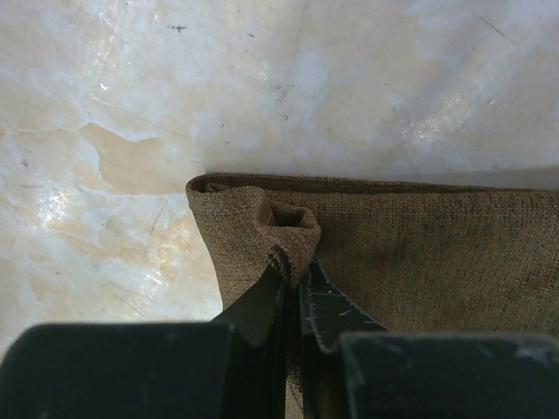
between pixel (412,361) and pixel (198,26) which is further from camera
pixel (198,26)
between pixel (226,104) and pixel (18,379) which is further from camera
pixel (226,104)
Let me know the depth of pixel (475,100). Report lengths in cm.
12.2
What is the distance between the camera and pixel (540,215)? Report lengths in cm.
13.1
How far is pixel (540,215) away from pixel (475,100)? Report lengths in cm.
4.9
